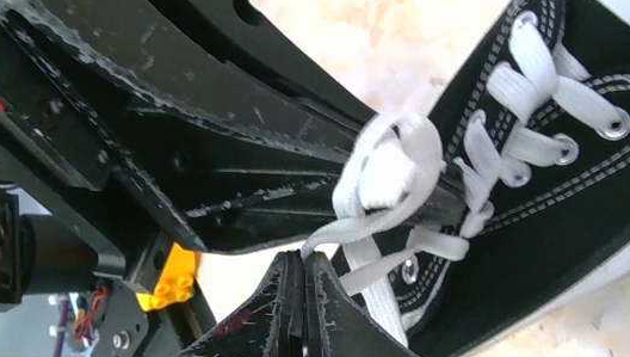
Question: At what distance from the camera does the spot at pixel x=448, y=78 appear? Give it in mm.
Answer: 226 millimetres

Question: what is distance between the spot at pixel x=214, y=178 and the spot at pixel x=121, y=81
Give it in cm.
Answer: 5.0 centimetres

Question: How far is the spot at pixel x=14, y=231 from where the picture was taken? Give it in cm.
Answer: 36.0 centimetres

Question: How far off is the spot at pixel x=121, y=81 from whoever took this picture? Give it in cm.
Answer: 10.5 centimetres

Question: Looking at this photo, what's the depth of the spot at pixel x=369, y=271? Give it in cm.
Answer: 15.4 centimetres

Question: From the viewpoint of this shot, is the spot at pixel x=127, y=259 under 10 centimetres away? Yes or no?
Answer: no

